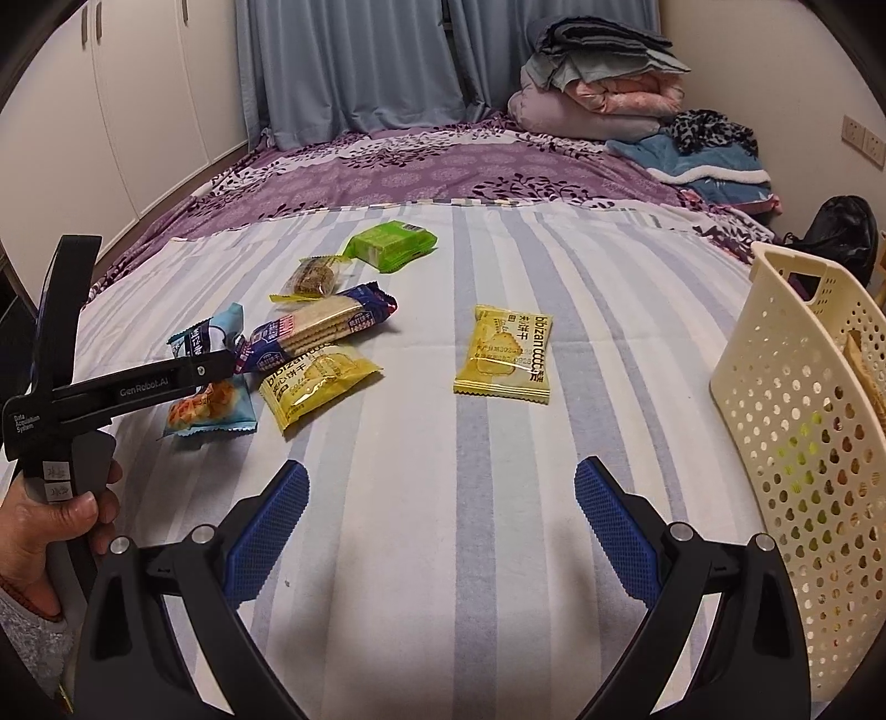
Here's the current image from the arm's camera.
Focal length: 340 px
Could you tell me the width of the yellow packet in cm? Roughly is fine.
5 centimetres
